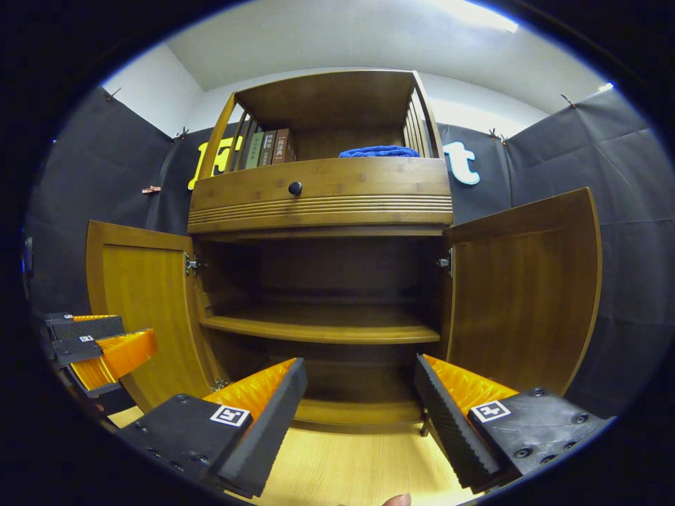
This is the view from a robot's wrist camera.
Question: What distance separates pixel 517,249 from the camera in centimetres? Just the number.
Answer: 19.3

Question: Report the point-to-point distance between pixel 517,249 and pixel 540,246. Give it in centimetres. Just the number.
Answer: 3.7

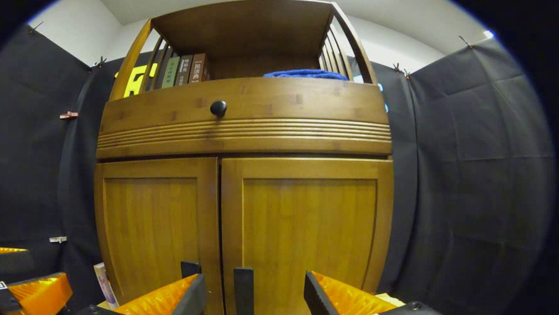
Question: What distance separates pixel 151,272 from the camera in centimetres? Just the number.
Answer: 26.1

Question: Report the point-to-point distance between pixel 128,182 and pixel 424,202. Give it in centimetres. Just the number.
Answer: 128.3

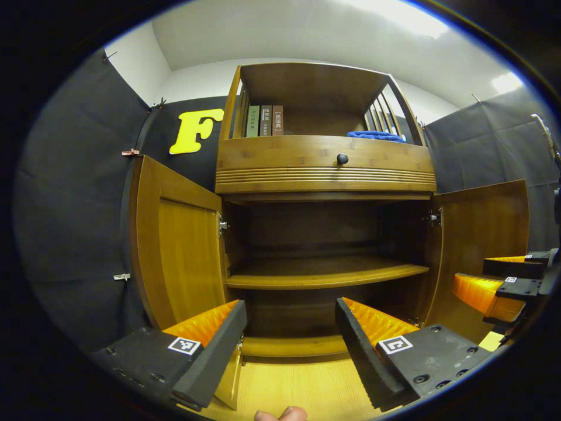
Question: What distance separates pixel 280,318 from the camera in centimetres? Just the number.
Answer: 66.6

Question: Report the point-to-point distance between pixel 419,104 and pixel 238,172. Give it in centimetres. Just the number.
Answer: 171.5

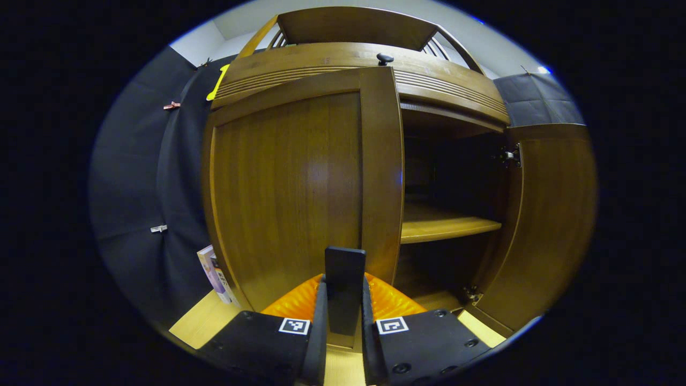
Question: What distance separates pixel 224,226 from the camera in centimetres? Just the number.
Answer: 20.9

Question: Report the point-to-point distance between pixel 349,71 and pixel 256,226. Give it in centimetres. Just the number.
Answer: 22.7

